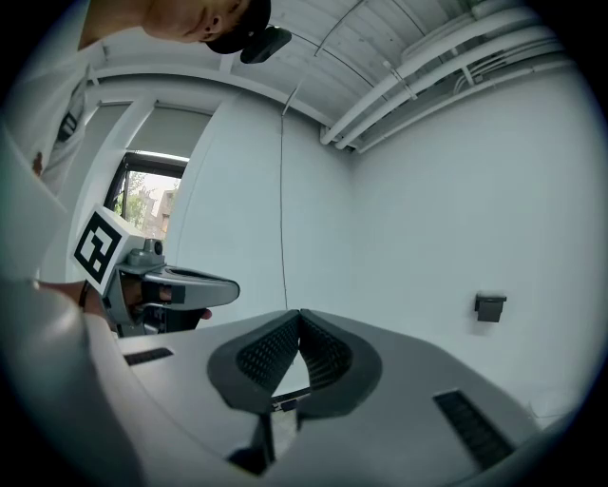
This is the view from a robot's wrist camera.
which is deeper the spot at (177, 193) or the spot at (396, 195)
the spot at (396, 195)

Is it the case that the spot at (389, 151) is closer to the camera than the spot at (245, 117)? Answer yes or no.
no

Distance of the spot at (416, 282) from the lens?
84.5 centimetres

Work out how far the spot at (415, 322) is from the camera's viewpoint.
77.9 centimetres

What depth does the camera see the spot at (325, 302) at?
120.0 centimetres

